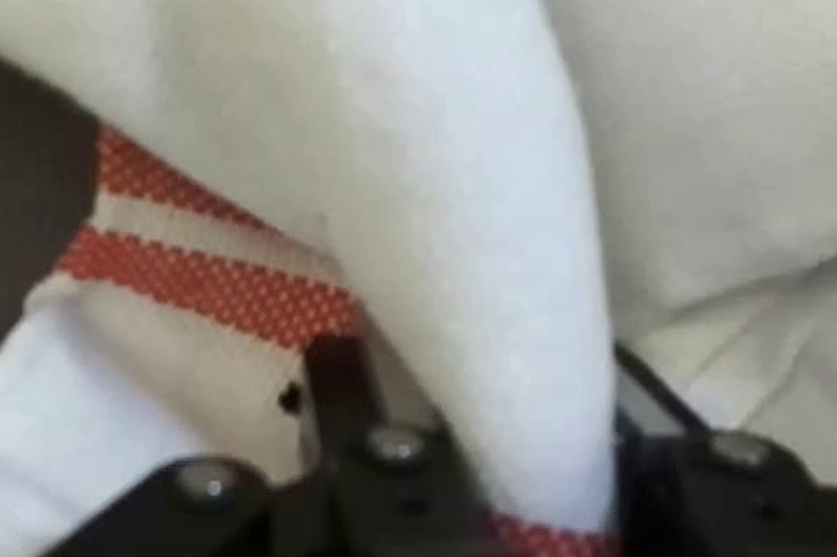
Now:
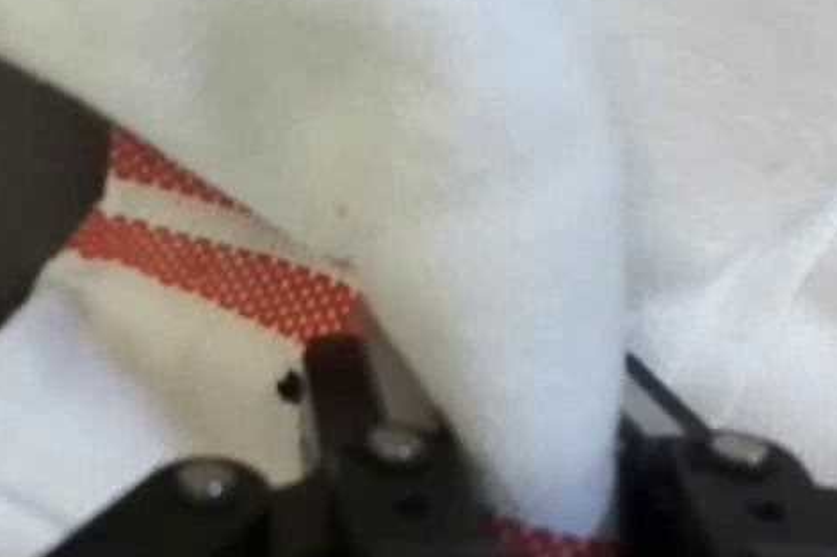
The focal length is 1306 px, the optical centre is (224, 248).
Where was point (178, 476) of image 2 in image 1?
on the gripper
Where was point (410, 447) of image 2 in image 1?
on the gripper
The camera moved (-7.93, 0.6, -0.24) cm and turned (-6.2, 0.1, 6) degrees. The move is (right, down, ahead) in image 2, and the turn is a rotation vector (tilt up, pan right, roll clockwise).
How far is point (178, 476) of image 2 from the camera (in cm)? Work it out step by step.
In image 1: it moves with the camera, so can't triangulate
Estimated depth ~ 12.1 cm
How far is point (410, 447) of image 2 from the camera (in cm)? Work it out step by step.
In image 1: it moves with the camera, so can't triangulate
Estimated depth ~ 12.7 cm
